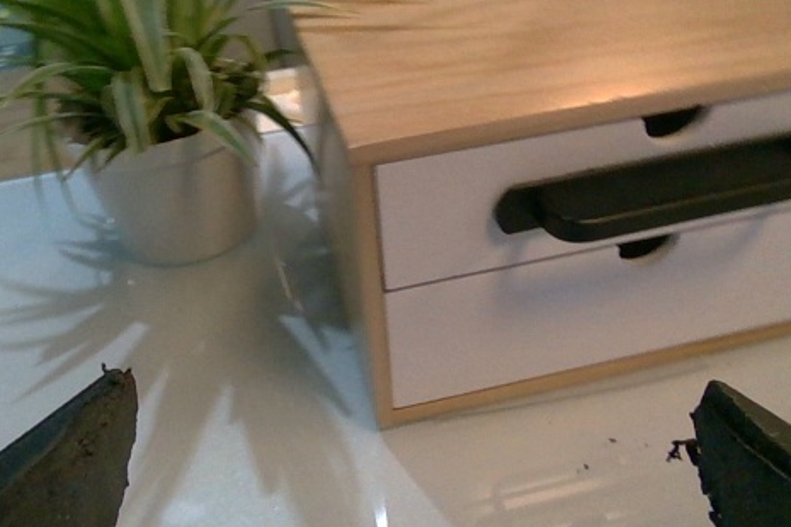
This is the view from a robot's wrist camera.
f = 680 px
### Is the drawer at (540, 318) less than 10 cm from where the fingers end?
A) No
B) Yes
A) No

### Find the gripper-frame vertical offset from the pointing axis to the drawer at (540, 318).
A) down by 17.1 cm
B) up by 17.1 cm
A) down by 17.1 cm

